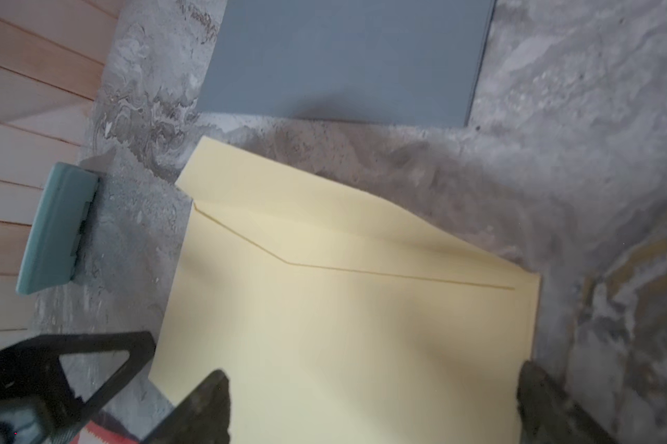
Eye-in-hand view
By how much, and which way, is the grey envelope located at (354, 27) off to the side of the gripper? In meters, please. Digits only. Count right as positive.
-0.014

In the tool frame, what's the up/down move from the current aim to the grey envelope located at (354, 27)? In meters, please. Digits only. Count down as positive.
-0.078

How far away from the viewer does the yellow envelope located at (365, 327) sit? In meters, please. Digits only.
0.134

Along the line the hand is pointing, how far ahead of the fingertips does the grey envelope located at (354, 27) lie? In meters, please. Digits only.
0.128

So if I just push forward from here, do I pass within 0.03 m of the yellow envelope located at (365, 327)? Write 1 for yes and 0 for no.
1

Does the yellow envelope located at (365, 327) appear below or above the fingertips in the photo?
above

